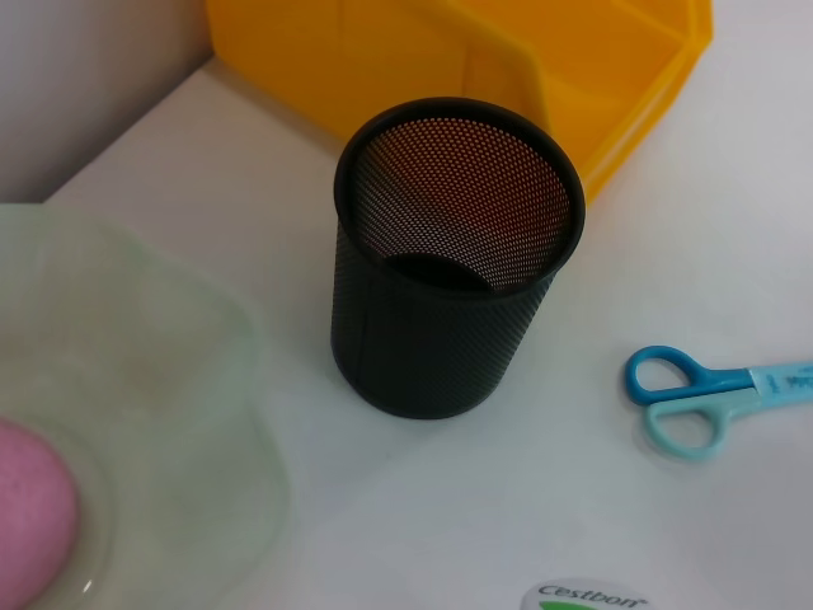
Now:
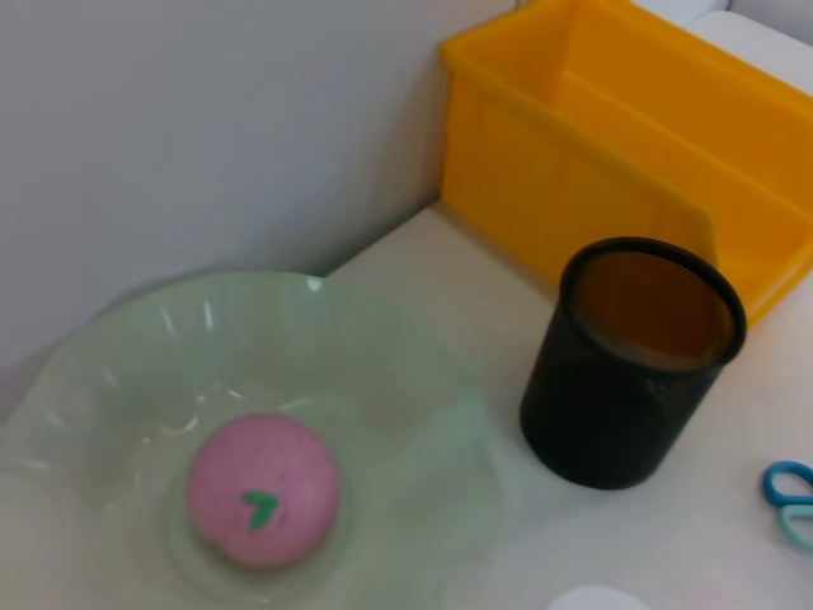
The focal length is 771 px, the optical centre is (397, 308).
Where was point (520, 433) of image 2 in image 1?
[334, 364]
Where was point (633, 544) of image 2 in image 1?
[476, 482]
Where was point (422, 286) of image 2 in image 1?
[197, 181]
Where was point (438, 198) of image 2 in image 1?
[213, 55]
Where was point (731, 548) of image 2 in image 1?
[591, 465]
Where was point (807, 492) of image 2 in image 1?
[678, 381]
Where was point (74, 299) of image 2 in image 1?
out of view
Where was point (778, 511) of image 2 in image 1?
[644, 411]
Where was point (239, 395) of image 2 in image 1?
out of view
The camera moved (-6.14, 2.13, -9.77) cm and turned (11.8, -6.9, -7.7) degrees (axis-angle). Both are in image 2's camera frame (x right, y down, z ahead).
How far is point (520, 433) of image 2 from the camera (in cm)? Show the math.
Same point in image 1: (334, 364)
Lens distortion: small
With the camera's turn undone = (334, 364) rotated by (-11.8, 6.9, 7.7) degrees = (408, 525)
Shift in x = 408 - 520 = -112 px
Pixels from centre = 408 - 397 = 11 px
Depth = (focal length * move right - pixels from centre * move ahead) / shift = (771 * (-6.14) - 11 * (-9.77)) / (-112) = (-4733.94 - (-107.47)) / (-112) = -4626.47 / (-112) = 41.3 cm
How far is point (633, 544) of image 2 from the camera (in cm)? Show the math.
Same point in image 1: (476, 482)
Lens distortion: small
With the camera's turn undone = (476, 482) rotated by (-11.8, 6.9, 7.7) degrees = (543, 681)
Shift in y = 681 - 544 = 137 px
Pixels from centre = 681 - 308 = 373 px
Depth = (focal length * move down - pixels from centre * move ahead) / shift = (771 * 2.13 - 373 * (-9.77)) / 137 = (1642.23 - (-3644.21)) / 137 = 5286.44 / 137 = 38.6 cm
